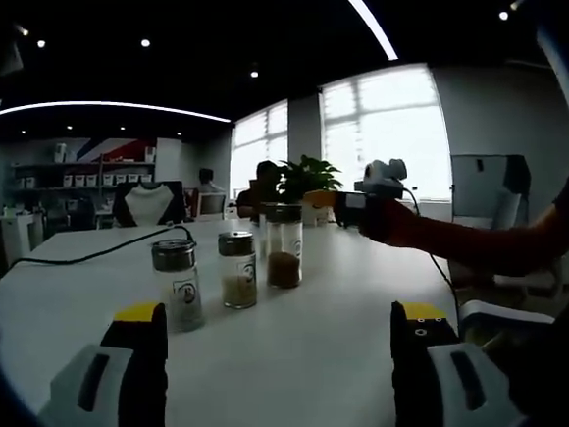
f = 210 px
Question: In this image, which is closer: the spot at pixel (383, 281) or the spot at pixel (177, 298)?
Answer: the spot at pixel (177, 298)

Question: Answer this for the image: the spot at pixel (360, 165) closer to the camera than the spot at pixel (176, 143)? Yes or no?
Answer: yes

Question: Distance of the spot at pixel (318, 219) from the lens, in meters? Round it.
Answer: about 1.0 metres

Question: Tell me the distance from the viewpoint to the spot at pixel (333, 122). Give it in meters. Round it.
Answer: about 2.7 metres

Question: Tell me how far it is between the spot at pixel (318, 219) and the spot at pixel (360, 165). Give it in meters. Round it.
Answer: about 1.8 metres

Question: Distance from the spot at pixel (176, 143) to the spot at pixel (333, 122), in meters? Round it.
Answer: about 4.0 metres

